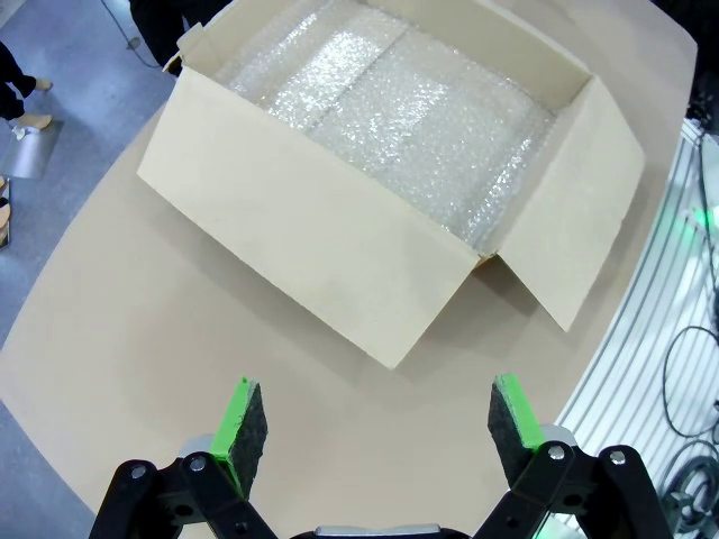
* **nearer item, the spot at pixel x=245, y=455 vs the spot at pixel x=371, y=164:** The spot at pixel x=245, y=455.
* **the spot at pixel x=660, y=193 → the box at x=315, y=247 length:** 46.2 centimeters.
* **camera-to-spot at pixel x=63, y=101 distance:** 143.2 centimeters.
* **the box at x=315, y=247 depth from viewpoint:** 34.8 centimeters.
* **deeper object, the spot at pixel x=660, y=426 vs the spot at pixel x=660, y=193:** The spot at pixel x=660, y=426.
